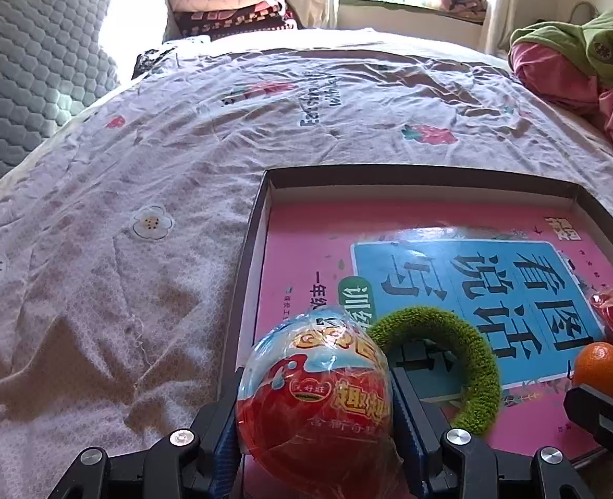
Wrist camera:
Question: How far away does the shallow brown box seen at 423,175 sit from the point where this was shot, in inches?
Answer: 9.7 in

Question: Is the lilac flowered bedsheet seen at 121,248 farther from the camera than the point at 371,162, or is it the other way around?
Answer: the point at 371,162

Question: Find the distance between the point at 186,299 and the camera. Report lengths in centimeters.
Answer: 18.5 cm

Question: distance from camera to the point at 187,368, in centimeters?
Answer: 15.2 cm

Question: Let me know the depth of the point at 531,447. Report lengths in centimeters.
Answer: 10.3 cm

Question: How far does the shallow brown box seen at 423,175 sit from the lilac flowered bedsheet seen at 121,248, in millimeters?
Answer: 239 mm

